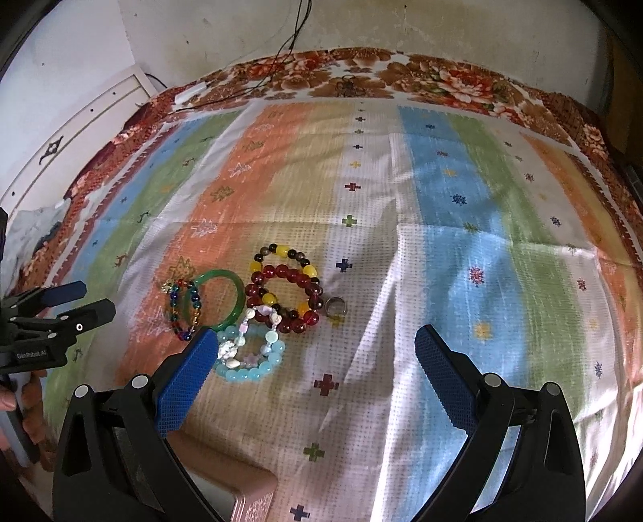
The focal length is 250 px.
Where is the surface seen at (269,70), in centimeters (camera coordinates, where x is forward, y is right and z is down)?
(66.3, -18.0, -68.2)

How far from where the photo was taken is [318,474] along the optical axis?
13.3 centimetres

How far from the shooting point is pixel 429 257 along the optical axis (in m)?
0.233

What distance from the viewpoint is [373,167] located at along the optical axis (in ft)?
1.071

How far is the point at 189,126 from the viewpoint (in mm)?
540

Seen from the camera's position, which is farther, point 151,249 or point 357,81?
point 357,81

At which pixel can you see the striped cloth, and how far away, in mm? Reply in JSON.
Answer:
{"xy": [461, 240], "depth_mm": 235}

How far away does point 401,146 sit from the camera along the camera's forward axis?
0.355m

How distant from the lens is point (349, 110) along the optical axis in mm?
458

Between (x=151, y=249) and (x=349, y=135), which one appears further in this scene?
(x=349, y=135)

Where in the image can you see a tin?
[245,498]

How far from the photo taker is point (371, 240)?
254 millimetres

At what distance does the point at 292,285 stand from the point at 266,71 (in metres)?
0.837

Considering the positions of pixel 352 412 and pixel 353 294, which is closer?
pixel 352 412

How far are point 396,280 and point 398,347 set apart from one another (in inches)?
2.53

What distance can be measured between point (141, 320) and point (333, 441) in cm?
23.9

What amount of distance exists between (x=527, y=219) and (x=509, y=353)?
20.0cm

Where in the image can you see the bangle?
[219, 299]

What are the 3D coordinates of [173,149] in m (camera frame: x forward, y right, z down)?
(0.468, -0.351, -0.269)

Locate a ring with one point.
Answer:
(335, 308)

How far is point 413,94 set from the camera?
1.660 feet

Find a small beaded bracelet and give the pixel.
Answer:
(183,309)

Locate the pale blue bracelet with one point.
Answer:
(251,363)
